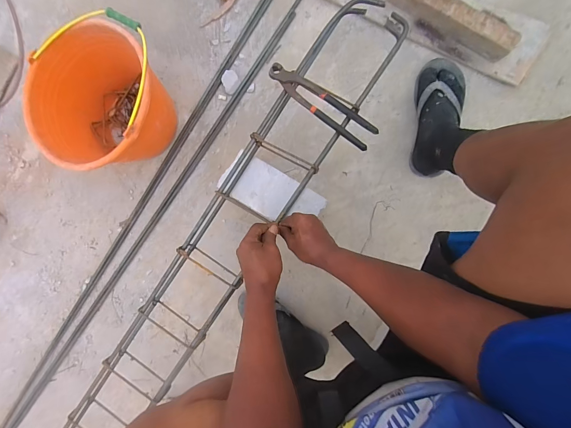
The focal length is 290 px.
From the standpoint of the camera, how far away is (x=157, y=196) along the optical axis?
83.4 centimetres

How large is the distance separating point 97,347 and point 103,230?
375 millimetres

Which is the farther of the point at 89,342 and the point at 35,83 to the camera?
the point at 89,342

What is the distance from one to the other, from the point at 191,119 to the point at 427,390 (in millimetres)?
790

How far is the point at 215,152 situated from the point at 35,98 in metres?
0.41

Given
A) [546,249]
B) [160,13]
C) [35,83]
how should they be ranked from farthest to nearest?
[160,13] → [35,83] → [546,249]

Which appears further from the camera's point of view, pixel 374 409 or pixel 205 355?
pixel 205 355

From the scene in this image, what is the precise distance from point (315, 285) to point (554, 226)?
0.56 meters

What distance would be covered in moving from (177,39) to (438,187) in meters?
0.80

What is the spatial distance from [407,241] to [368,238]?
0.09 metres

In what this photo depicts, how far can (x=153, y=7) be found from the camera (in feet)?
2.66

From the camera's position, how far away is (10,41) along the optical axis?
0.88m

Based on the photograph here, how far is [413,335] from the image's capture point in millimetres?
347

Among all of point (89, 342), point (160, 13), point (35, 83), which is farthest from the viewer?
point (89, 342)

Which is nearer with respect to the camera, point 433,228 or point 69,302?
point 433,228

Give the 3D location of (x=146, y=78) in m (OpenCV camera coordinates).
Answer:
(-0.285, -0.277, 0.587)

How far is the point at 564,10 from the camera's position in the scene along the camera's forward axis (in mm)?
706

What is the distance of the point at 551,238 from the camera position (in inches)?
11.27

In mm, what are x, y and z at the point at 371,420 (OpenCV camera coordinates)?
(83, 202, 290)

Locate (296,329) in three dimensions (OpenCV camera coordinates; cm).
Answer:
(2.5, 28.0, 71.4)

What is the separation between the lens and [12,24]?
0.88 meters

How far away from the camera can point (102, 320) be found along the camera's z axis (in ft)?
2.89

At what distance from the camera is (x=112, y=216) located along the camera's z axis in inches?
33.87
